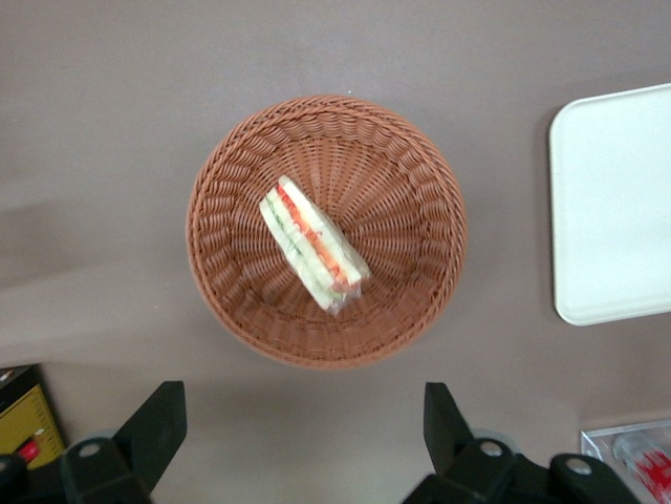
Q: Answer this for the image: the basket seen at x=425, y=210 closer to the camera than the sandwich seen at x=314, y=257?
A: No.
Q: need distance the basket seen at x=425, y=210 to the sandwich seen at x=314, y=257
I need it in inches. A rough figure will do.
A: 6 in.
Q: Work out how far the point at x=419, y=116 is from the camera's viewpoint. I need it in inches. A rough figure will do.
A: 17 in.
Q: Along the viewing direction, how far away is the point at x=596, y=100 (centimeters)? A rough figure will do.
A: 44 cm.
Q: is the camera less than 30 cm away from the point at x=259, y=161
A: No.
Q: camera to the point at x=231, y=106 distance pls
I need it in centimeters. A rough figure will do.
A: 44 cm.
